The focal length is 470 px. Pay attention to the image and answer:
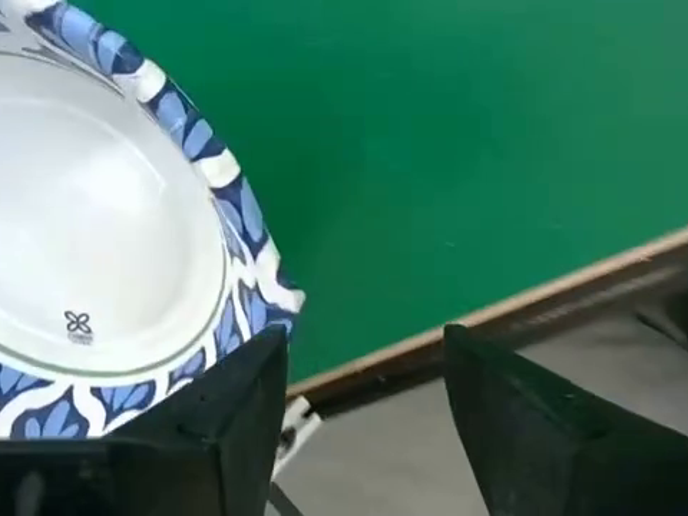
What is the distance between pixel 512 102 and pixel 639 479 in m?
0.135

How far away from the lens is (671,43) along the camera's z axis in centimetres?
14.9

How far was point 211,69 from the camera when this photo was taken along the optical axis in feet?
0.509

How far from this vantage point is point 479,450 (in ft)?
0.286

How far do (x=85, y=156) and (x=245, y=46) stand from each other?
0.226 ft

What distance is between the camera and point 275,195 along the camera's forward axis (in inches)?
7.00

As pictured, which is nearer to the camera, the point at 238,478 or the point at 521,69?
the point at 238,478

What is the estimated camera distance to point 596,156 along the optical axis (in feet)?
0.549

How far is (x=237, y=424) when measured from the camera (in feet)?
0.210

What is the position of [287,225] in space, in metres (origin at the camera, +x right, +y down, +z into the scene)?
(-0.023, -0.013, 0.184)

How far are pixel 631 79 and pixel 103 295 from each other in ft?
0.653

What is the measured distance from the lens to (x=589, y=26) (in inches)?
5.78

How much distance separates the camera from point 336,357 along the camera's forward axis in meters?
0.218

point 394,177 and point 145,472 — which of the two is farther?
point 394,177

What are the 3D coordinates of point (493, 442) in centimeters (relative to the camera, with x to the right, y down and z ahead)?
(2.6, 3.2, 8.1)

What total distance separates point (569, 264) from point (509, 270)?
0.93 inches

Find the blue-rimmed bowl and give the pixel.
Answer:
(49, 245)

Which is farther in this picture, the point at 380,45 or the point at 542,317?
the point at 542,317
